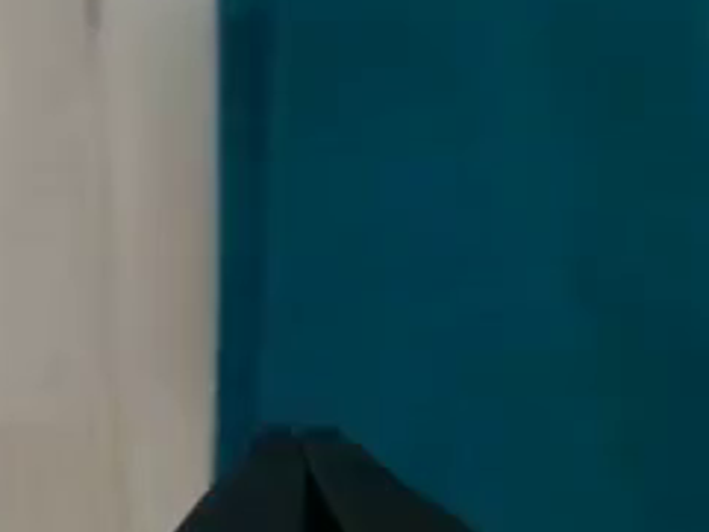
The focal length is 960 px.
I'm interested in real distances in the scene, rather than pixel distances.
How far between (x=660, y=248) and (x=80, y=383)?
12.1cm

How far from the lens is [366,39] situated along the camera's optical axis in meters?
0.240

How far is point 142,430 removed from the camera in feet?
0.609

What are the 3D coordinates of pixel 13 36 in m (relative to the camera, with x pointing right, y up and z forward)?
(-0.092, 0.062, 0.249)

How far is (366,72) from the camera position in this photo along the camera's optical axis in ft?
0.766

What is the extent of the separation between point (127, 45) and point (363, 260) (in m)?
0.092

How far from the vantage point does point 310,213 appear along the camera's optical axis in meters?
0.212

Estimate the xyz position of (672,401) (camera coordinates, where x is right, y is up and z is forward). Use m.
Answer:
(0.057, -0.025, 0.184)

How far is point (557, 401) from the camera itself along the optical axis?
0.607 feet

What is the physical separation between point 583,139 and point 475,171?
0.025m

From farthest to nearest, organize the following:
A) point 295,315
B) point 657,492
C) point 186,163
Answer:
point 186,163, point 295,315, point 657,492

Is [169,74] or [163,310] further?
[169,74]

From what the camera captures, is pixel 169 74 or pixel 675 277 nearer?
pixel 675 277

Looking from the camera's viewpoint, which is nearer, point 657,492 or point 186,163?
point 657,492

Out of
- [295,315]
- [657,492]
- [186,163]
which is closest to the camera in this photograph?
[657,492]

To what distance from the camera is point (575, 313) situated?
0.639ft

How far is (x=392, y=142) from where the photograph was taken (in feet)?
0.727

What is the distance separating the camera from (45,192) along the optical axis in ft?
0.721

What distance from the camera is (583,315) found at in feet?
0.639

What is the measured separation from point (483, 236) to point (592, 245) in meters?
0.022

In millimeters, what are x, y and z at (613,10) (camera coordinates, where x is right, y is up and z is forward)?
(60, 60, 240)

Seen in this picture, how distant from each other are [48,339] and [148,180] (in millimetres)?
46

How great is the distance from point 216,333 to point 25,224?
5.6cm
